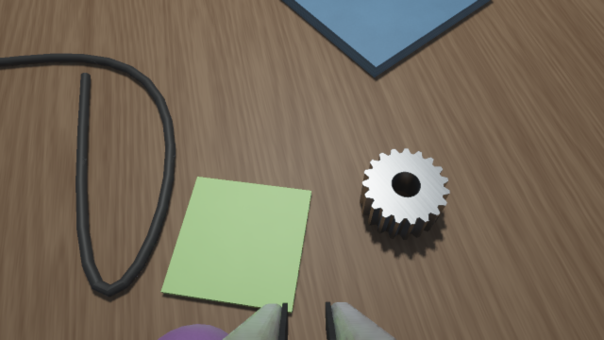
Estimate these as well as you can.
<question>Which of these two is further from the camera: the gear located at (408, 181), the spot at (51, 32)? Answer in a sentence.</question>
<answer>Looking at the gear located at (408, 181) and the spot at (51, 32), the one further back is the spot at (51, 32).</answer>
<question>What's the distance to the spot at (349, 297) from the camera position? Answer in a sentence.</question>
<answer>The range from the camera to the spot at (349, 297) is 19.4 cm.</answer>
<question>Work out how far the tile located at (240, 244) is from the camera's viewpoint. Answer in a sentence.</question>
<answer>The estimated depth of the tile located at (240, 244) from the camera is 20.5 cm.</answer>
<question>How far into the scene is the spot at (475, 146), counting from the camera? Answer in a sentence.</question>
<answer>The distance between the lens and the spot at (475, 146) is 23.1 cm.</answer>
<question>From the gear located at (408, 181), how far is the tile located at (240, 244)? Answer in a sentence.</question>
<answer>The actual distance between the gear located at (408, 181) and the tile located at (240, 244) is close to 8.7 cm.</answer>
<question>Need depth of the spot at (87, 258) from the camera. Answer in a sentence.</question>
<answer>The camera sees the spot at (87, 258) at a depth of 20.2 cm.</answer>
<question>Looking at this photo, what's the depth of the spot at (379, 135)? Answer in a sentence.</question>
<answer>The camera is separated from the spot at (379, 135) by 23.7 cm.</answer>
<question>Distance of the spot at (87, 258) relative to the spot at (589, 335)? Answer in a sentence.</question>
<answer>A string stretched from the spot at (589, 335) to the spot at (87, 258) would measure 22.6 cm.</answer>
